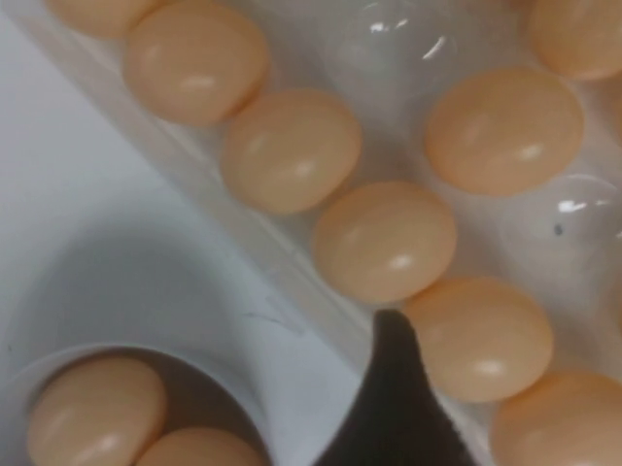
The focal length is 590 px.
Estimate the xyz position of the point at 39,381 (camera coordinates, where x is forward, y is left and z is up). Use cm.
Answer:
(23.3, 10.4, -5.6)

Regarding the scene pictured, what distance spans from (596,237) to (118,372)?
0.189 metres

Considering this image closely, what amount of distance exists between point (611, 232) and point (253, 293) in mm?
143

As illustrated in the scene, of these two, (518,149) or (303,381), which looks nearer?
(518,149)

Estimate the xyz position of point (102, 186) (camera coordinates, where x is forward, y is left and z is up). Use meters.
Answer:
(0.258, 0.088, 0.023)

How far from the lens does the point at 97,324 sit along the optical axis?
0.258 m

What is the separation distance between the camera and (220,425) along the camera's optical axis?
0.759 feet

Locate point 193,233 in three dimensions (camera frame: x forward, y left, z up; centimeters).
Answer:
(25.3, 4.7, 0.3)

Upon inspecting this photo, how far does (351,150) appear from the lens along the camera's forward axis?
208 mm

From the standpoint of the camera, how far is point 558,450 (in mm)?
200

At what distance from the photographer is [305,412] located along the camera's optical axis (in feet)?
0.807

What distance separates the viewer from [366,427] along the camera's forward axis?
0.235ft

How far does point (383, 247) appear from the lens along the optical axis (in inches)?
7.73

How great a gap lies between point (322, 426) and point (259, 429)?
27 millimetres

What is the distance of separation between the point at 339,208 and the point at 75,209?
125mm

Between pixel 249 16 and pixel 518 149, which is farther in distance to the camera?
pixel 249 16

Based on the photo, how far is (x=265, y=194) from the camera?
0.672 ft

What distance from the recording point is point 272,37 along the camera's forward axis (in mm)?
233

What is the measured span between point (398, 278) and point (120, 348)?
0.377ft

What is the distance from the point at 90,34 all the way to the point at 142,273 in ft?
0.322
